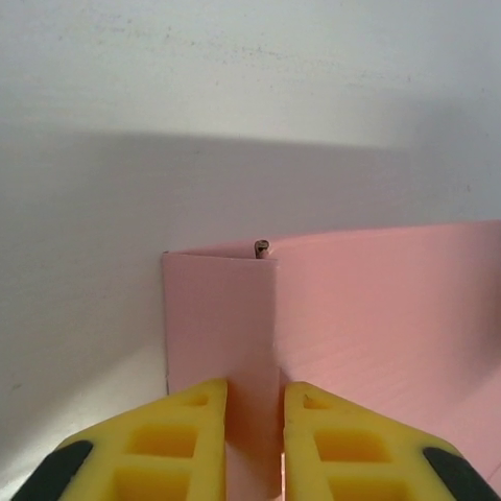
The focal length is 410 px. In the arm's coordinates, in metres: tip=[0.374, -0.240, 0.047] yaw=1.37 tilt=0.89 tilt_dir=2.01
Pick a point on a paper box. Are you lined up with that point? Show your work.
Paper box: pixel (392, 324)
Where the gripper would land if lowered straight down: (184, 374)
Offset right in the image ≈ 0.039 m
Offset up in the image ≈ 0.015 m
Image right, in the arm's axes = (cos(yaw), sin(yaw)) = (cos(1.37), sin(1.37)) = (0.199, 0.980)
Image up, in the arm's axes = (-sin(yaw), cos(yaw)) = (-0.980, 0.199)
Move = offset right × image right + offset up × image up = 0.039 × (0.199, 0.980) + 0.015 × (-0.980, 0.199) = (-0.007, 0.041) m
Target = tip + move = (0.374, -0.240) + (-0.007, 0.041) = (0.367, -0.199) m
Length of the move = √((-0.007)² + 0.041²) = 0.042 m
Lined up (within 0.02 m)? 0.042 ≥ 0.02, so no
